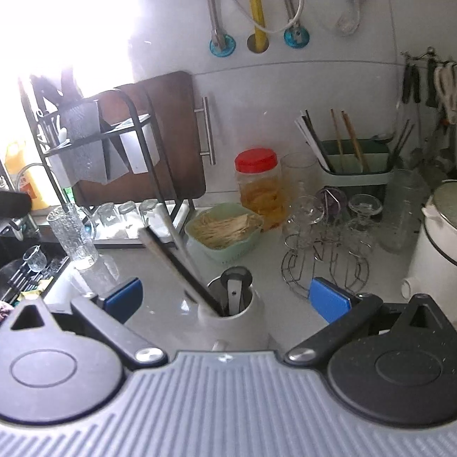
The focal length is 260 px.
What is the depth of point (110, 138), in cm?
48.6
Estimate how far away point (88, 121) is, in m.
0.453
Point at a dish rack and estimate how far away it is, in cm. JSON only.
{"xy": [100, 158], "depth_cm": 50.8}
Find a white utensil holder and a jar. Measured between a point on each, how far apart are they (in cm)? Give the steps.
White utensil holder: pixel (239, 323), depth ≈ 28.2 cm
Jar: pixel (259, 185), depth ≈ 54.9 cm
Difference in the image plane ≈ 19.9 cm
Depth difference = 54.9 − 28.2 = 26.7 cm
Distance = √(difference in the image plane² + depth difference²) = √(19.9² + 26.7²) = 33.3 cm
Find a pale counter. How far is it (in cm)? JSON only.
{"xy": [166, 309], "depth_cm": 45.0}
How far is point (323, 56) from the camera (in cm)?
44.4
